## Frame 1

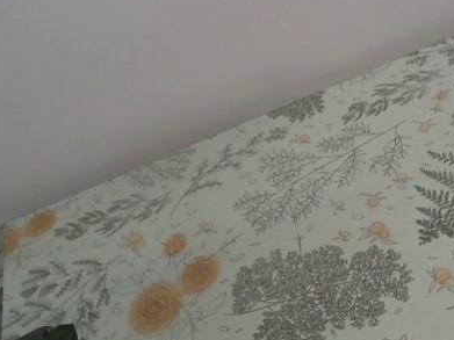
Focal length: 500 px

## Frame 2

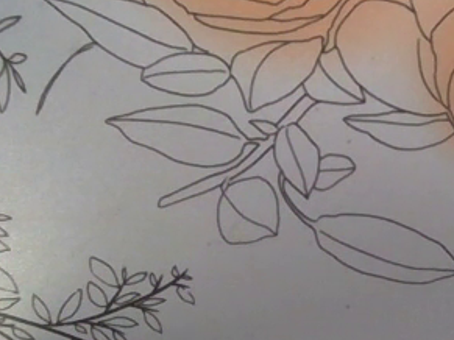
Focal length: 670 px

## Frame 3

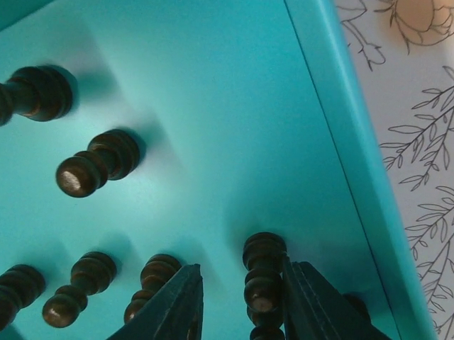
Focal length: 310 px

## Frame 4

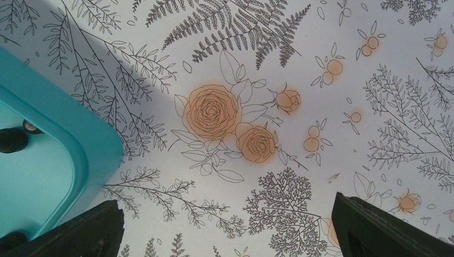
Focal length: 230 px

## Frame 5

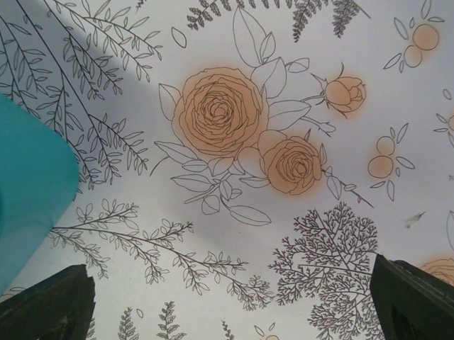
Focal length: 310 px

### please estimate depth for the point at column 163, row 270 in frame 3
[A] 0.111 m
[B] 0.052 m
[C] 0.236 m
A

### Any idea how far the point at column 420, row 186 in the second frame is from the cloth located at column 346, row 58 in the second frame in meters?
0.019 m

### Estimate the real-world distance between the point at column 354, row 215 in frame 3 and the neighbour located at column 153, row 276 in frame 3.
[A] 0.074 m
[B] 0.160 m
A

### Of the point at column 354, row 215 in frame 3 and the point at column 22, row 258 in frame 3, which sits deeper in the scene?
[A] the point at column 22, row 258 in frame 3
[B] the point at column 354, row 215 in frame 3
A

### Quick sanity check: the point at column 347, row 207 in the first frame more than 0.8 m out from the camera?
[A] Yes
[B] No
B

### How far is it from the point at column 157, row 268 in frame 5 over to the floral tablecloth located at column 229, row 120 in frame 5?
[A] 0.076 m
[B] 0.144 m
A

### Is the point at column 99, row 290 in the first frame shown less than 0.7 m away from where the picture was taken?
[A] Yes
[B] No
A

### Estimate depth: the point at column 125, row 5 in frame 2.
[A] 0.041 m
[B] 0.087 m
B

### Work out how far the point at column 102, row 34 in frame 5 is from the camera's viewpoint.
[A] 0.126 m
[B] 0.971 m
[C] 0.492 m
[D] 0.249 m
A

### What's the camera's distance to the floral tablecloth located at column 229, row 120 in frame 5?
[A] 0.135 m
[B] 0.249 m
A

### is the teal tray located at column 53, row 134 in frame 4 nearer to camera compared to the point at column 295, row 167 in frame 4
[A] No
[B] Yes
B

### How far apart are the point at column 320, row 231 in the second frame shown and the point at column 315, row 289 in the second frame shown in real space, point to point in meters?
0.008 m

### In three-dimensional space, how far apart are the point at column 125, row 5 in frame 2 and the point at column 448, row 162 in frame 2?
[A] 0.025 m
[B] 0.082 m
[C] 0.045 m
C

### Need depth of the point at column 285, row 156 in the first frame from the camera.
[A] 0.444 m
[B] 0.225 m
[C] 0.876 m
A

